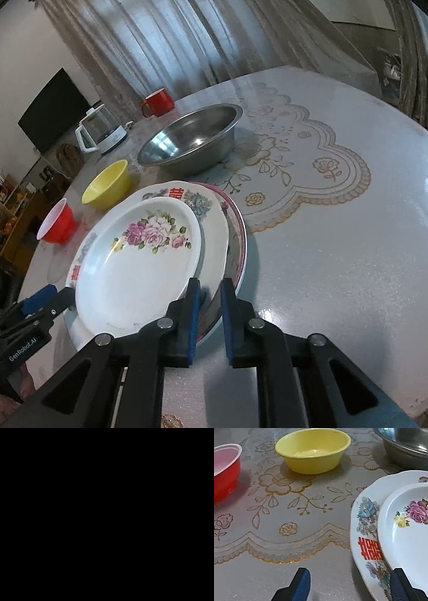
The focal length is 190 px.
The distance between the lens and the surface at (400, 523) is 17.8 cm.
A straight line from the round table seen at (228, 583) to the yellow bowl seen at (314, 449) would be 26.2 cm long.
The camera is separated from the round table seen at (228, 583) by 16.8 cm.
Between the yellow bowl seen at (314, 449) and the surface at (347, 474), the one closer to the camera is the surface at (347, 474).
From the lens, the surface at (409, 591) is about 8.3 cm away.
From the steel bowl seen at (421, 446) to the surface at (409, 591) it is 34.0 cm.
The camera depth at the steel bowl seen at (421, 446) is 32.4 cm.
Straight-line distance, the surface at (400, 523) to the surface at (298, 549): 10.8 cm.
